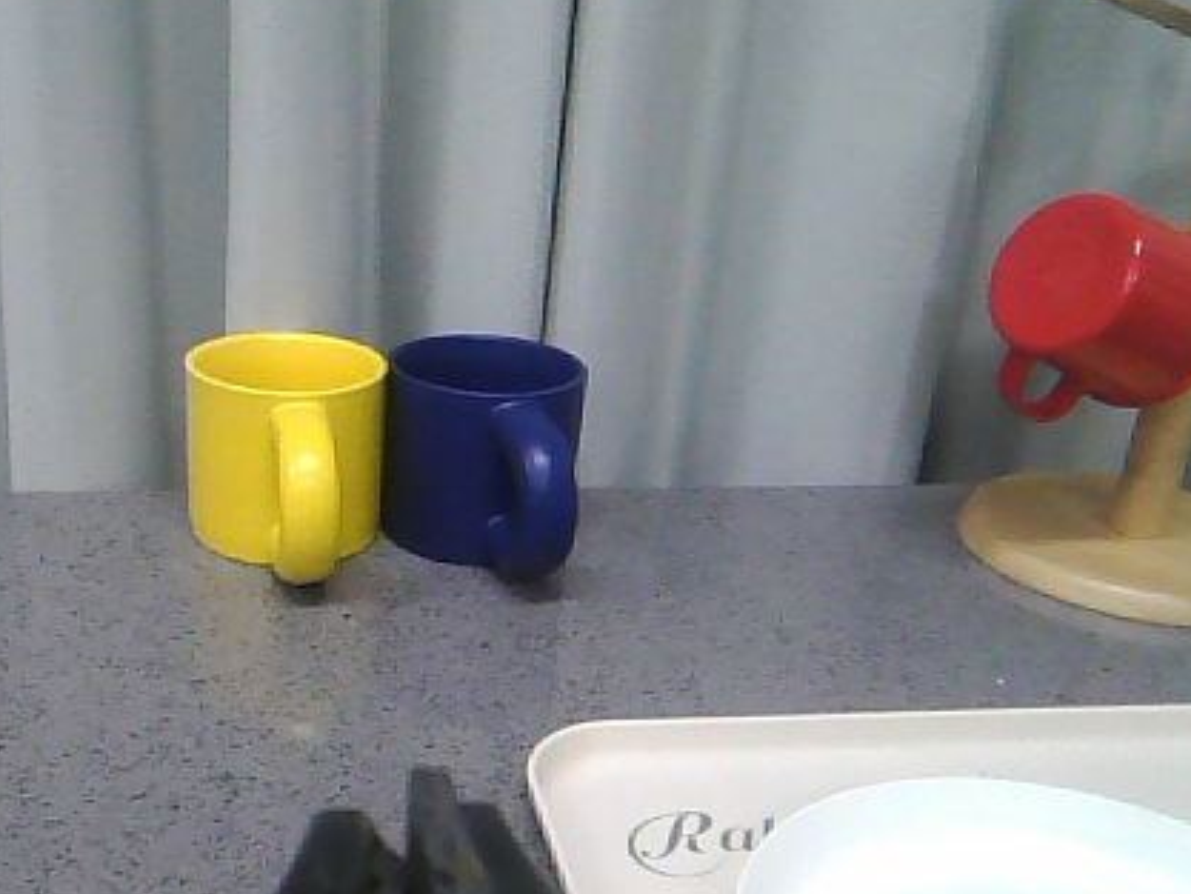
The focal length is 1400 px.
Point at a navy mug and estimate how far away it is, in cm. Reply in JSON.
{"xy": [484, 415], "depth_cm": 58.1}
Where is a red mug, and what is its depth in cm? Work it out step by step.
Pixel: (1112, 295)
Endpoints: (1106, 194), (1130, 407)
Size in the image = sqrt((1130 - 1106)^2 + (407 - 194)^2) = 214 px
True size ≈ 8.8 cm
Depth = focal length * true size / size in the image = 1400 * 8.8 / 214 = 57.6 cm
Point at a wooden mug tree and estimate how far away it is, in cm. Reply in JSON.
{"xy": [1135, 546], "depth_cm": 63.4}
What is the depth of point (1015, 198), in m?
0.677
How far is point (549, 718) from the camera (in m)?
0.506
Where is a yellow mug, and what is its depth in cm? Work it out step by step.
Pixel: (287, 404)
Endpoints: (189, 456), (381, 456)
Size in the image = 381 - 189 = 192 px
True size ≈ 8.4 cm
Depth = focal length * true size / size in the image = 1400 * 8.4 / 192 = 61.2 cm
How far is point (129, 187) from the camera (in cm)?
63.1
